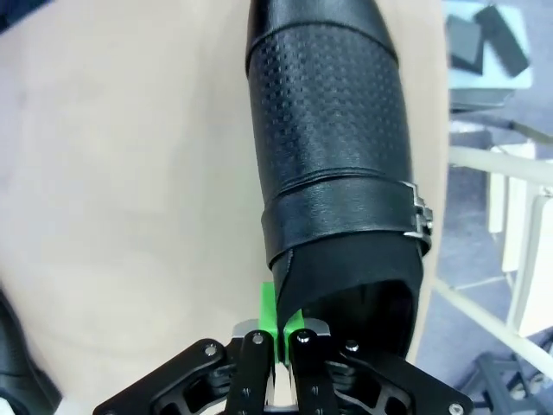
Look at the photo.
Can you tell if the point at (54, 361) is more than 200 mm away from the camera? True or false? -> True
Say which is more distant from the camera: the point at (63, 124) or the point at (294, 170). -> Between the point at (63, 124) and the point at (294, 170), the object deeper in the scene is the point at (63, 124).
Please verify whether the lens is less than 81 mm from the point at (291, 215). True or false? -> False
Tell me: the point at (187, 282) or the point at (140, 41), which is nearer the camera? -> Comparing how far the point at (187, 282) and the point at (140, 41) are from the camera, the nearer is the point at (140, 41).
please estimate depth for the point at (448, 243)
In millimetres, please. -> Looking through the camera, the point at (448, 243) is about 1122 mm away.
